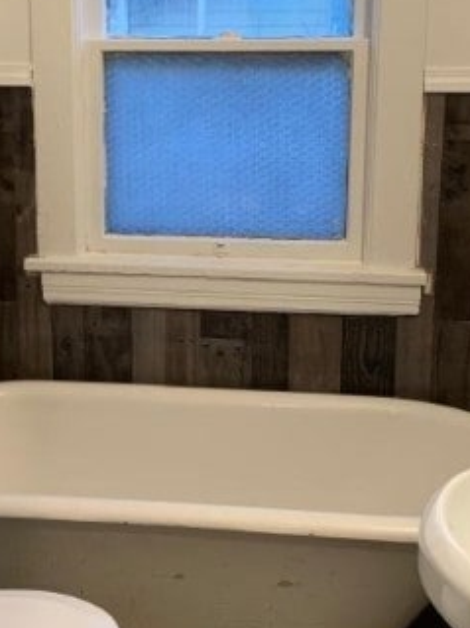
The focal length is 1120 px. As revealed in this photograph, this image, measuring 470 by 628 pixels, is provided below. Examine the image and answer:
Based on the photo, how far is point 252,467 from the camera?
296 centimetres

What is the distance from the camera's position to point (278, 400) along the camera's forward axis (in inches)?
116

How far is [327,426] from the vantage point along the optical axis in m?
2.92

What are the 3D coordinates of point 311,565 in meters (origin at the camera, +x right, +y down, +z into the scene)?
(0.15, 0.50, 2.31)

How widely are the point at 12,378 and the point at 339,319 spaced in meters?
0.91

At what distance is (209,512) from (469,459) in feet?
2.72

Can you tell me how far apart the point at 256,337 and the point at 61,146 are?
2.37 ft

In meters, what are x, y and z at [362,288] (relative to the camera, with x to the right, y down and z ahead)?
(0.33, -0.07, 2.91)

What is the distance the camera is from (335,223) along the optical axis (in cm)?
295

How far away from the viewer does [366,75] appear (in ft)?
9.33

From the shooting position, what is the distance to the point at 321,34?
286 cm

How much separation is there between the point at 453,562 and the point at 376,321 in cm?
156

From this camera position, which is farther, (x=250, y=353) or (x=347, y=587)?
(x=250, y=353)

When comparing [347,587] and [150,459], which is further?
[150,459]

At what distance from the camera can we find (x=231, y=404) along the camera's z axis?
9.63 feet

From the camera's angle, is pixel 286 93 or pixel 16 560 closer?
pixel 16 560

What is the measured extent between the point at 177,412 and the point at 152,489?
217mm

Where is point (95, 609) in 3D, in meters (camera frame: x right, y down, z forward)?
(-0.25, 0.53, 2.04)

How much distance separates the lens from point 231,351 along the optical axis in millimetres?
3011

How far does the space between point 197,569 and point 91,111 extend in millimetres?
1247

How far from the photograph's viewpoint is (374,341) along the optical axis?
9.77 ft
